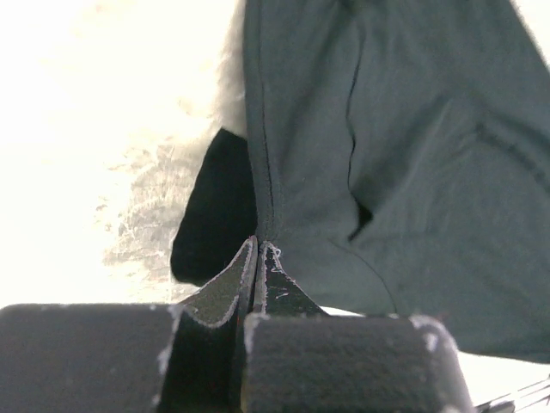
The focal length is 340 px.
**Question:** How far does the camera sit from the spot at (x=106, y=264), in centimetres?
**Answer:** 21.9 centimetres from the camera.

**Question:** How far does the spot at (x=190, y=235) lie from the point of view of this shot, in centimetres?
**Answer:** 24.1 centimetres, roughly.

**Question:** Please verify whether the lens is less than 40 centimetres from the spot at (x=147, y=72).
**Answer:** Yep

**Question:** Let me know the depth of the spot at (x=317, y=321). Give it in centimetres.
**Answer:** Looks like 3.3 centimetres.

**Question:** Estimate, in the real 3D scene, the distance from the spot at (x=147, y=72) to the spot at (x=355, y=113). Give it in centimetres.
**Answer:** Somewhere around 17.1 centimetres.

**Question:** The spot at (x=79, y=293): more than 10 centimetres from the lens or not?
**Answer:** Yep

